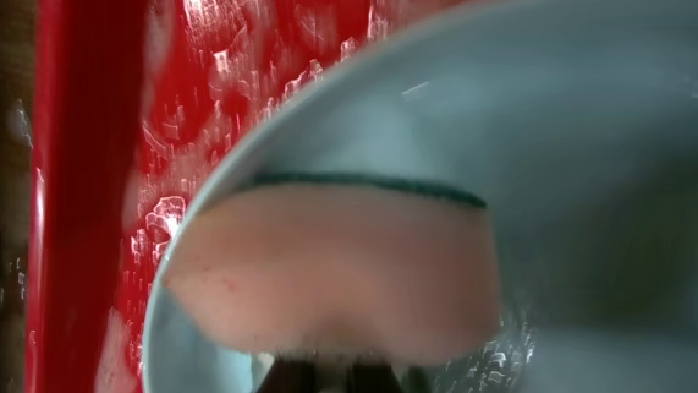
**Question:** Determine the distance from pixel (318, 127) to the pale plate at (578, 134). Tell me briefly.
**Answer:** It comes to 5.2 cm.

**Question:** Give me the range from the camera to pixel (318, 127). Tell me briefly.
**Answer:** Maybe 8.1 cm.

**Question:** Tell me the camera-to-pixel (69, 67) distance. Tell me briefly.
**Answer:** Somewhere near 7.1 cm.

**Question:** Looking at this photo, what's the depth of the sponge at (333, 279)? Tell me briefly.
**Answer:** That's 8.0 cm.

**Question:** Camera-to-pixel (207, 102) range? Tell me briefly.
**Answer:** 8.5 cm from the camera.

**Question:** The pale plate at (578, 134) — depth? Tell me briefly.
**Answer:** Depth: 8.0 cm.

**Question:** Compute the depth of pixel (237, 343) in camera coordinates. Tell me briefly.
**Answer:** The depth is 8.1 cm.

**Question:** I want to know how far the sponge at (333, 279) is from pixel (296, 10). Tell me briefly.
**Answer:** 5.4 cm

